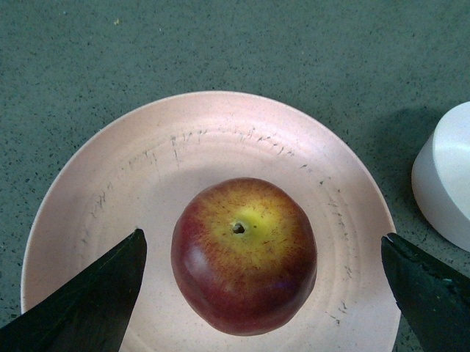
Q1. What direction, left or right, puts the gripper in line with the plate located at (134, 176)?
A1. Left.

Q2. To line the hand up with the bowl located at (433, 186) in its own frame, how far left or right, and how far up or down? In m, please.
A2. 0.125 m right and 0.032 m down.

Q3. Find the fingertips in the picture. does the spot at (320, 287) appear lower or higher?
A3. Lower.

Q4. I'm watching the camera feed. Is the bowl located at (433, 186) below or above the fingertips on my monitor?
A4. Above.

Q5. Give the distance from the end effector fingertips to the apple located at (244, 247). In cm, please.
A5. 2.7 cm.

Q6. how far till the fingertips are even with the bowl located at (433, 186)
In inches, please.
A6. 3.5 in.

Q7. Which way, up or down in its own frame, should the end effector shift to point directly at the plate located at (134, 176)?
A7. Down.

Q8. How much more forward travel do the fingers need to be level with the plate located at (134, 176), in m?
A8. 0.113 m.

